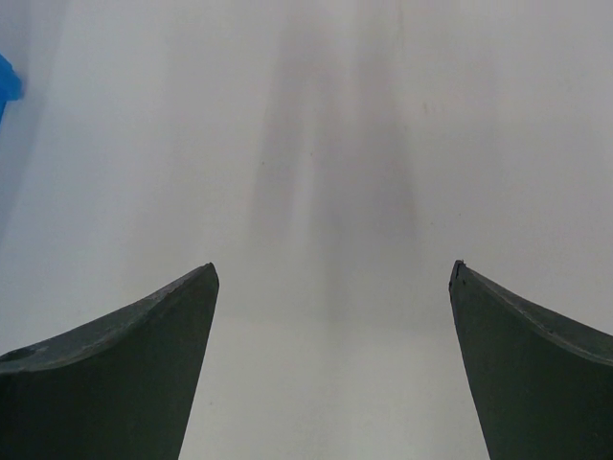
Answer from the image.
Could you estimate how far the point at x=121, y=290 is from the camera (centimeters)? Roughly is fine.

24

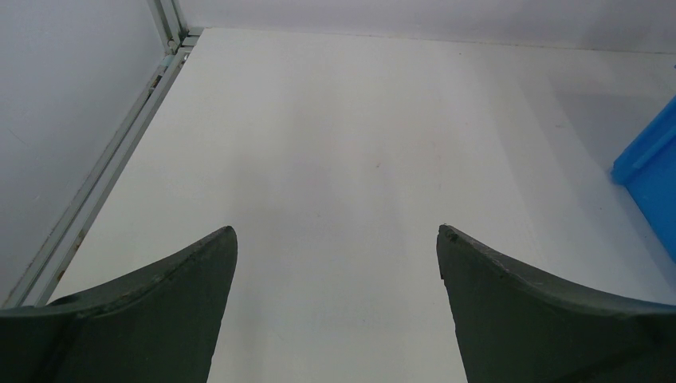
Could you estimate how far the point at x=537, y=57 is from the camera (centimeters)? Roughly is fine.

47

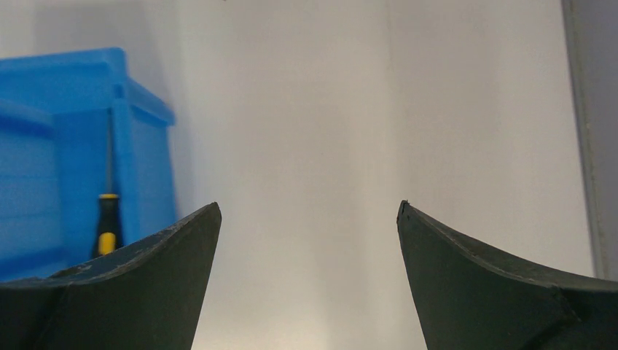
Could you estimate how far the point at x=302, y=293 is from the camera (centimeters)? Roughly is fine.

36

